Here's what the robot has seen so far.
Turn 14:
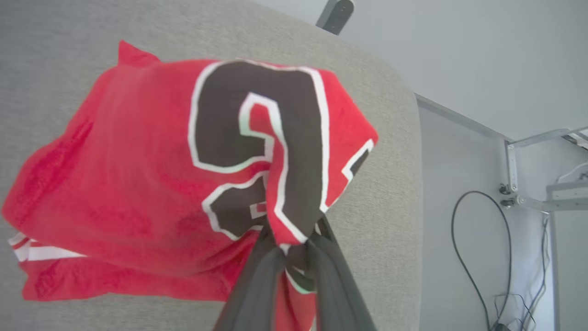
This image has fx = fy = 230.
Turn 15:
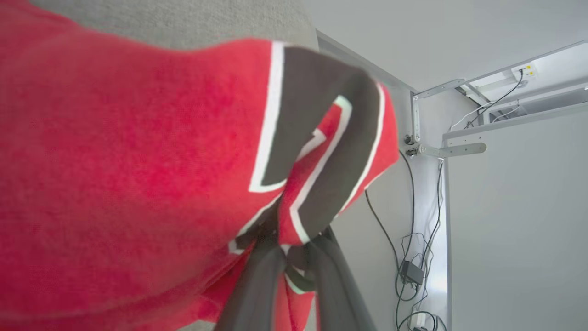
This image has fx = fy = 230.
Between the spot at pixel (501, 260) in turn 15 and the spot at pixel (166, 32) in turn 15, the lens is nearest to the spot at pixel (166, 32) in turn 15.
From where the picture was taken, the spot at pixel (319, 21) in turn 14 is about 0.522 metres away.
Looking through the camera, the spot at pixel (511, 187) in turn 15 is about 0.581 metres away.
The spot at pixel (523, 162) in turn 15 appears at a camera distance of 0.561 metres.
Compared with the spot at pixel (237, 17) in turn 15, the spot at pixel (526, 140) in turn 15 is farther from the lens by 0.355 metres.
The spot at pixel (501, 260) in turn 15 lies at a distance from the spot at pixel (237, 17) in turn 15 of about 0.815 metres.
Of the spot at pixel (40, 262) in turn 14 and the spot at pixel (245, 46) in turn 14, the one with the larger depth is the spot at pixel (245, 46) in turn 14.
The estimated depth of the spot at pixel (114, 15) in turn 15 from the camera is 0.136 metres.
